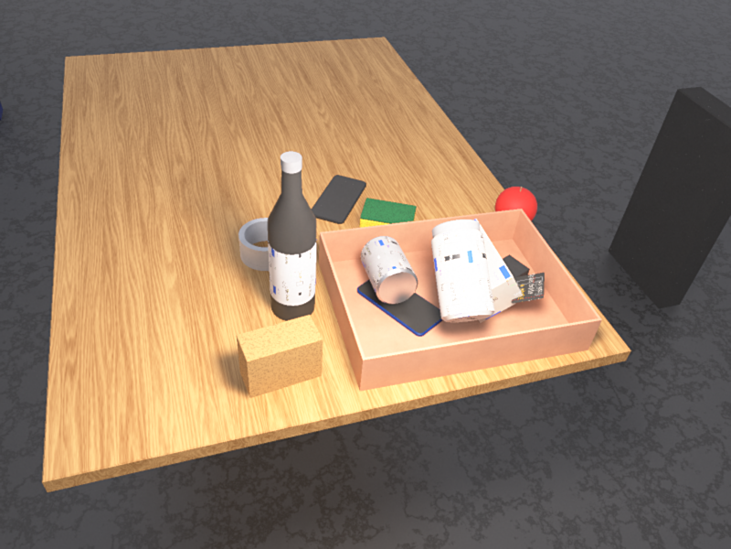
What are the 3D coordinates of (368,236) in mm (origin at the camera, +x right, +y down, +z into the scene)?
(6, -70, 1176)

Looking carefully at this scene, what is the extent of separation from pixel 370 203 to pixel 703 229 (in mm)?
1341

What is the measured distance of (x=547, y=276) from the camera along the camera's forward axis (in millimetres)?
1168

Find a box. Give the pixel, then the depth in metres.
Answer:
[280, 355], 0.925 metres

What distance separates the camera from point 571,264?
2.484 metres

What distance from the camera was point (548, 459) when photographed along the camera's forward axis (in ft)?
6.036

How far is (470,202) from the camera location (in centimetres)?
137.0

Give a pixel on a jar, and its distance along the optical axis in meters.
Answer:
(461, 272), 0.983 meters

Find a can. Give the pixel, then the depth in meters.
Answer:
[388,270], 1.055 meters

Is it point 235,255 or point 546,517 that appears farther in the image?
point 546,517

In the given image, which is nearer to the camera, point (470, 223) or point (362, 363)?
point (362, 363)

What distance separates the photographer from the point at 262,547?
5.246 ft

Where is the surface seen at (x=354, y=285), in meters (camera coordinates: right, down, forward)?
(-0.019, 0.019, 1.154)

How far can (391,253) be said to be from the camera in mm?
1089

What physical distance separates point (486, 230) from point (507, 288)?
0.709ft

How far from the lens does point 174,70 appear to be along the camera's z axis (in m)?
1.722

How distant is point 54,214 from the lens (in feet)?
8.185

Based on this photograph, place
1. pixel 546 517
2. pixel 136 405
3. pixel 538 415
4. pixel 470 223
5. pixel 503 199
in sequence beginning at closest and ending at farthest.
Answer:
pixel 136 405 < pixel 470 223 < pixel 503 199 < pixel 546 517 < pixel 538 415

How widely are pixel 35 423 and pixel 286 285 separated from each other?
3.946ft

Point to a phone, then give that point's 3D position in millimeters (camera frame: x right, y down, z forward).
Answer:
[406,311], at (70, 64, 1102)

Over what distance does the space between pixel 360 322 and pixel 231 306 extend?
0.224 metres
